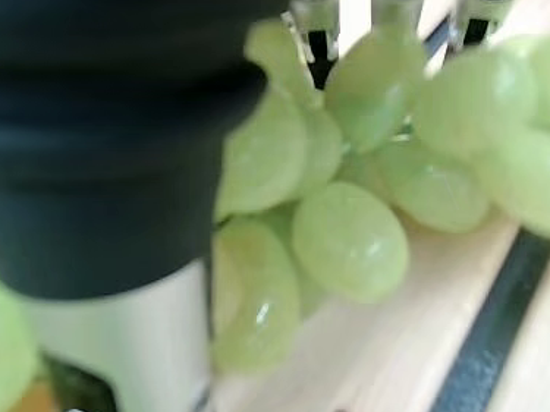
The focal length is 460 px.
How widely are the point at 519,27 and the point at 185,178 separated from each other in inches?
8.72

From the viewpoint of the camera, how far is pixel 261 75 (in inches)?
2.46

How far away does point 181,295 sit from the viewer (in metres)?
0.07

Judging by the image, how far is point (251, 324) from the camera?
117 mm

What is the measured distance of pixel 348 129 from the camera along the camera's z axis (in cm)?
13.4

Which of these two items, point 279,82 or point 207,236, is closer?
point 207,236

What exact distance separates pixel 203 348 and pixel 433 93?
0.290 feet

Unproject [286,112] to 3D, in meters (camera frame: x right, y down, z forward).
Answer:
(0.003, -0.021, 0.101)

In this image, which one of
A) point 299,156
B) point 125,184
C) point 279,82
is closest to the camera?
point 125,184

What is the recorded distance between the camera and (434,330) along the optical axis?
0.429 feet

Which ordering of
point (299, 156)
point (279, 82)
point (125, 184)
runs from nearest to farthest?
1. point (125, 184)
2. point (299, 156)
3. point (279, 82)

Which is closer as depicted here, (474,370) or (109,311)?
(109,311)

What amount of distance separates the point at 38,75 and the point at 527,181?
4.45 inches

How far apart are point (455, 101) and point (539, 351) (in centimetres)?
7.2

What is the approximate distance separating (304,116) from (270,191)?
2.8 centimetres

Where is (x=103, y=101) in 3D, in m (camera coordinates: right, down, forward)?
(-0.018, -0.011, 0.050)

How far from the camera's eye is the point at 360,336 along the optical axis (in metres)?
0.14

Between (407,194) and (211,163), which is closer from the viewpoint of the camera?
(211,163)

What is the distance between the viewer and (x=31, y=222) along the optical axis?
5.5 cm

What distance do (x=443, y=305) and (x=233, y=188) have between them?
0.08m

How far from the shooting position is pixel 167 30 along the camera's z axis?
48 millimetres

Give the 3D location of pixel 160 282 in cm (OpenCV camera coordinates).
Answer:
(-1.5, 1.0, 6.3)

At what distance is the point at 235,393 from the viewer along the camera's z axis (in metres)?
0.13
